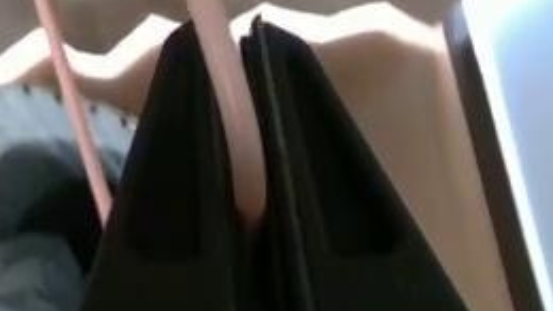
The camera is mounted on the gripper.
Is the camera closer to the spot at (537, 9) than to the spot at (437, 175)?
[A] No
[B] Yes
=> B
Is the camera closer to the spot at (15, 171) than to the spot at (532, 214)?
[A] Yes
[B] No
=> A
Is the camera closer to the spot at (515, 77) than to the spot at (198, 156)?
[A] Yes
[B] No
=> B
